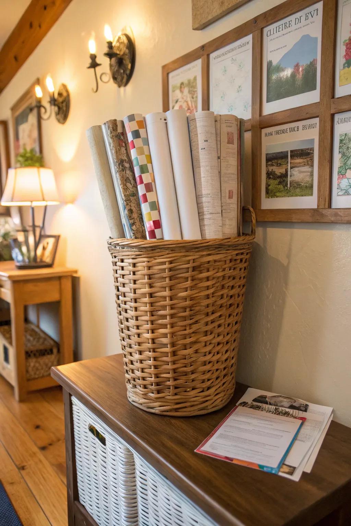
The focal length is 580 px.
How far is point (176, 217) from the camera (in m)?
1.232
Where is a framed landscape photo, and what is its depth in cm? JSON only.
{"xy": [290, 165], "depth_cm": 128.8}
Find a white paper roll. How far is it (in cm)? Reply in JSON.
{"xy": [183, 173], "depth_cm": 122.1}
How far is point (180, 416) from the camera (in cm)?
121.4
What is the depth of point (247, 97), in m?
1.387
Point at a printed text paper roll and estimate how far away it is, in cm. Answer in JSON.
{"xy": [206, 173], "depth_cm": 122.1}
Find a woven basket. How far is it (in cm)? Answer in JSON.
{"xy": [180, 320], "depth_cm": 116.2}
